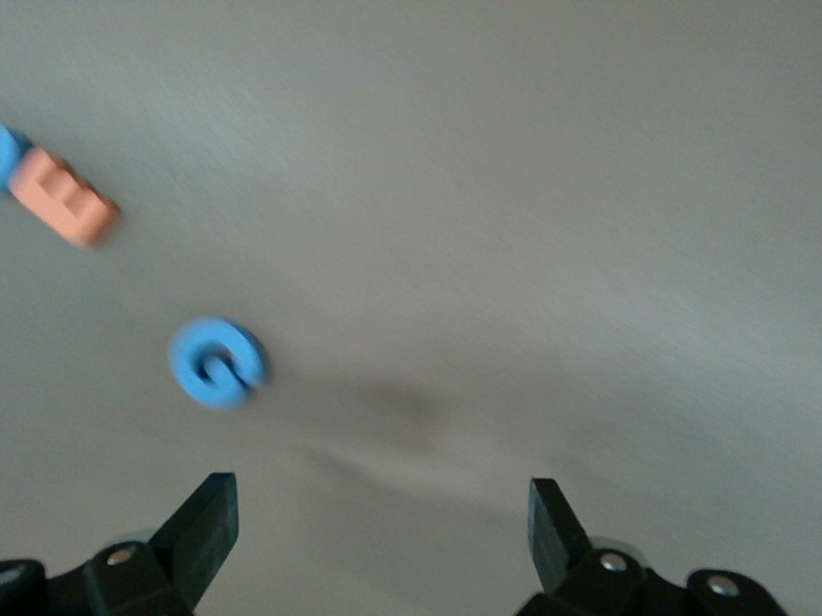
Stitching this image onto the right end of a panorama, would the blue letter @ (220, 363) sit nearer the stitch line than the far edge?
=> yes
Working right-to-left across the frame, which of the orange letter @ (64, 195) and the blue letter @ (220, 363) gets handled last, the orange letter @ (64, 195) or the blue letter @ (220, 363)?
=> the orange letter
